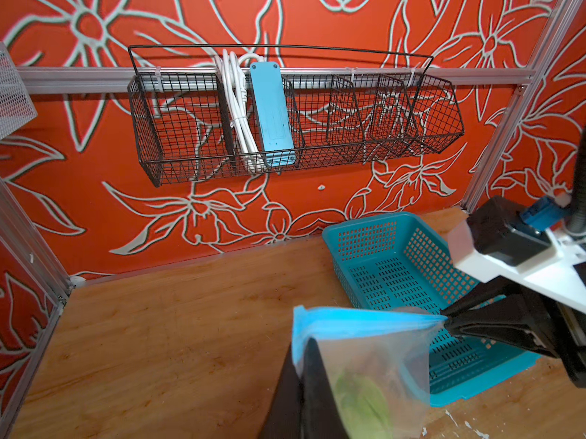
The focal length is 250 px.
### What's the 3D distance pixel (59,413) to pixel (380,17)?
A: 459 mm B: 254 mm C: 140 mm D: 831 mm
D

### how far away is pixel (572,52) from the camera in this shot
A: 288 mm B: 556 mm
B

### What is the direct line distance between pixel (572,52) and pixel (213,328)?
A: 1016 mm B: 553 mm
A

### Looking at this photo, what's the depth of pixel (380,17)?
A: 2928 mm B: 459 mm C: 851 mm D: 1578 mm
B

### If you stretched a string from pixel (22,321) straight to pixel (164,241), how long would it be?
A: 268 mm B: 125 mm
A

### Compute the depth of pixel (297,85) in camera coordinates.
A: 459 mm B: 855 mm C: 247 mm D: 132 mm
A

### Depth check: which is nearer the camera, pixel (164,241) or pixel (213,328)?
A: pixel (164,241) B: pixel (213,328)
B

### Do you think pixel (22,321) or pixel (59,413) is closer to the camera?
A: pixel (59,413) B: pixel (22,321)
A

